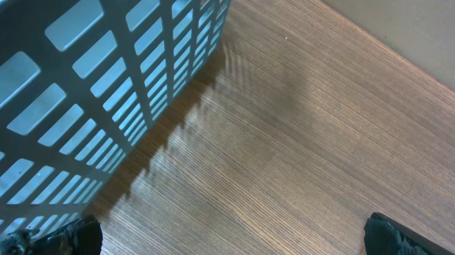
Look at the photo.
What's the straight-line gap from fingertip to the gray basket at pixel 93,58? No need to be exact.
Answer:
around 10 centimeters
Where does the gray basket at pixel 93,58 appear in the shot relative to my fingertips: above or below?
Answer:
above
